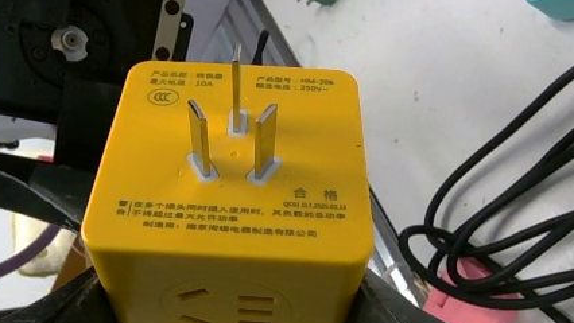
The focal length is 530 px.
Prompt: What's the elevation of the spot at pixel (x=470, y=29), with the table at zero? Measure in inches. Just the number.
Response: 0.0

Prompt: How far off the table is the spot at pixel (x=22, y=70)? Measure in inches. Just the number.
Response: 12.2

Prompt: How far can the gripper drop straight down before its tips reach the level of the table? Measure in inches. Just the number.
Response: 10.2

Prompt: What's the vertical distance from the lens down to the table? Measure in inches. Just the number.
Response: 13.1

